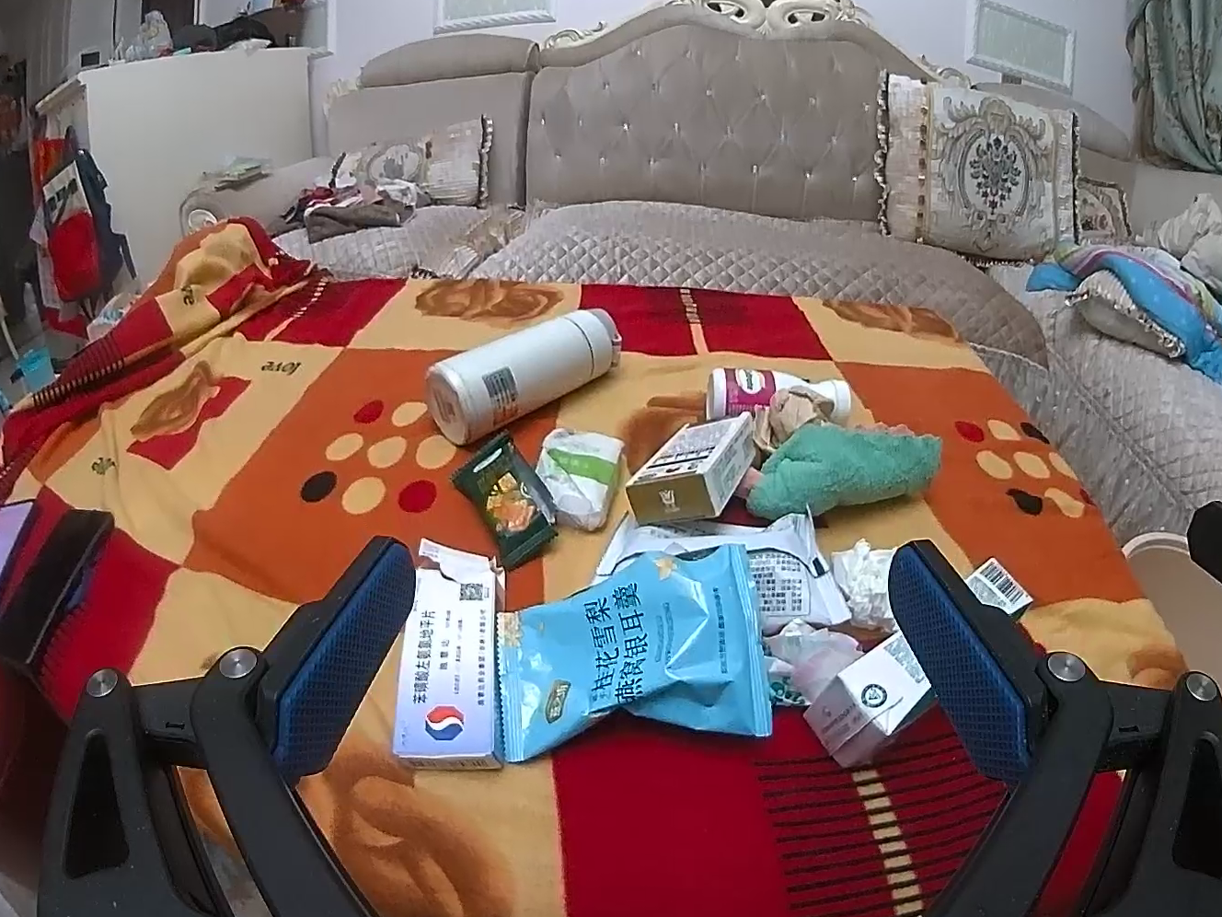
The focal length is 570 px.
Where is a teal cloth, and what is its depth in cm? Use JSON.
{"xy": [825, 469], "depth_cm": 32.0}
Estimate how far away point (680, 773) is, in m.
0.203
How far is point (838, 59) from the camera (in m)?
1.458
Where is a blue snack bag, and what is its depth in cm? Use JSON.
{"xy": [662, 639], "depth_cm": 21.9}
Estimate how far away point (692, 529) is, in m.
0.322
